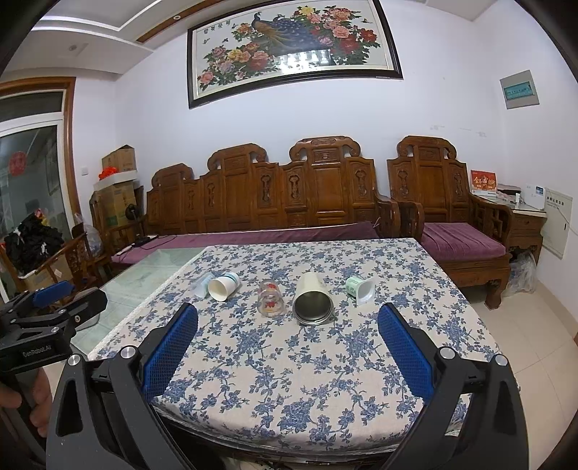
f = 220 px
Operator: Can you tell how far the white paper cup seen at x=225, y=284 is from the camera in centimeters? Just the number.
Robot: 60.5
Operator: Give your best guess for how wide the white paper cup seen at x=225, y=284 is. Give it in centimeters. Just the number.
Robot: 6.3
